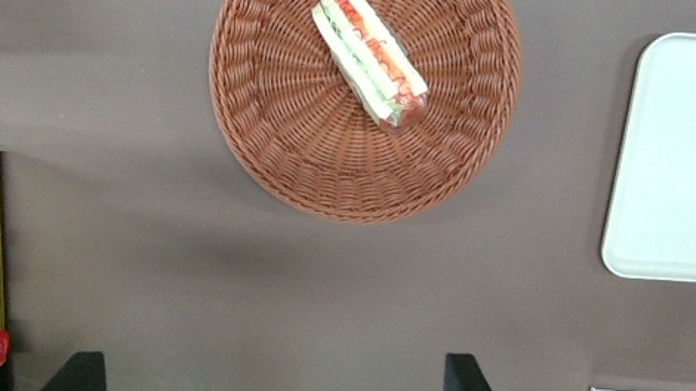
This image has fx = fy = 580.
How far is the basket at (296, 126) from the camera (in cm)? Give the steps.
Actual span ≈ 29.0 cm
Edges: (211, 65), (519, 65)
Span in the image = 519 - 211 = 308 px
Depth = focal length · actual span / span in the image = 580 · 29.0 / 308 = 54.6 cm
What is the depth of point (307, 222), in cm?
63.9
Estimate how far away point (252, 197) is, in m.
0.633
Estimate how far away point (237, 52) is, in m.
0.562
